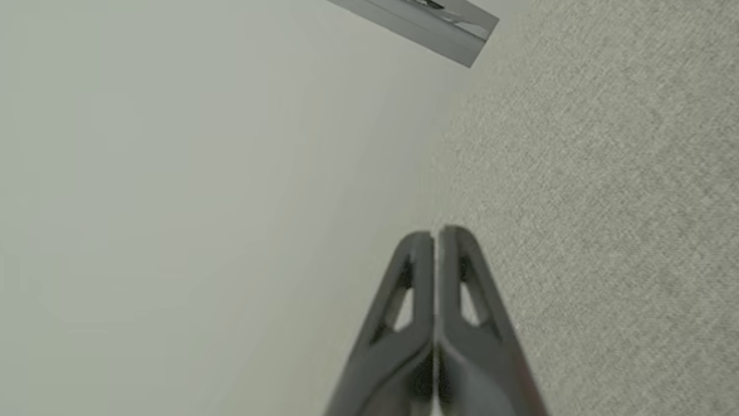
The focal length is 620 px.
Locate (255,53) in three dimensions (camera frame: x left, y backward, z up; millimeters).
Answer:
(124, -689, 170)

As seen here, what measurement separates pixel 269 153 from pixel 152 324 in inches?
11.83

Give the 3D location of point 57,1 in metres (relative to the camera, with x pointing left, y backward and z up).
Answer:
(0.310, -0.639, 0.206)

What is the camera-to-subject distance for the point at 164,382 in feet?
2.97

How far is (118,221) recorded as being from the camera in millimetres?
781

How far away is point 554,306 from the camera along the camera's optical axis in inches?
8.43

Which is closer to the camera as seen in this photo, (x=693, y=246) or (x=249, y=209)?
(x=693, y=246)

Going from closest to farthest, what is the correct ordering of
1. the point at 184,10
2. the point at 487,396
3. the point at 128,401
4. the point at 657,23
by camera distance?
the point at 487,396
the point at 657,23
the point at 184,10
the point at 128,401

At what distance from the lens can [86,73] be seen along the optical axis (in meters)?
0.69

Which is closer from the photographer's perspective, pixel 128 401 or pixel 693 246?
pixel 693 246

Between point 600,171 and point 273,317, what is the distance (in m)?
0.71

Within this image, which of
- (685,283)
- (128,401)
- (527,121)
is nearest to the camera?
(685,283)

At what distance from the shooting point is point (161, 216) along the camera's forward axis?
781mm

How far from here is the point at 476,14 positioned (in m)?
0.67

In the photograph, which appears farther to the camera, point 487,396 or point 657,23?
point 657,23

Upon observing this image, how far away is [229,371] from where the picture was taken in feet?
3.00

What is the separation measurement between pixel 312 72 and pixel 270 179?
5.68 inches

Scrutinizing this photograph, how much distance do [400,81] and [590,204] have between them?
1.704 feet

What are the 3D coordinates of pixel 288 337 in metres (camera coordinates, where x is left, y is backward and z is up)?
(0.113, -0.885, -0.180)

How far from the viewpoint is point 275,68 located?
699 millimetres

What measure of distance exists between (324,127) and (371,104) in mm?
61

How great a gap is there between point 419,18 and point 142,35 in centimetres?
29.3

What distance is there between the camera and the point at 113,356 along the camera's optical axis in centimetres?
86.9
